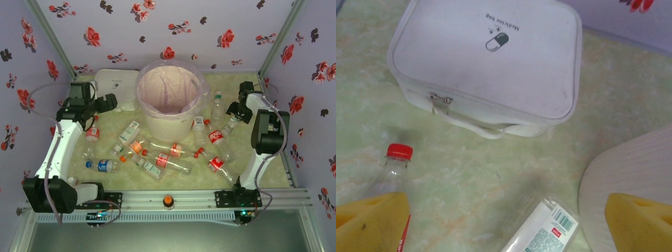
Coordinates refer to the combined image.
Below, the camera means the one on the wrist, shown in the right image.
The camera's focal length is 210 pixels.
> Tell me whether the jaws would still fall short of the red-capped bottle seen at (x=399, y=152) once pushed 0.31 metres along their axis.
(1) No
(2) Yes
(1) No
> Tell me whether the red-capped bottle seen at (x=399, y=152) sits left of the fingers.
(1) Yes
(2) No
(1) Yes
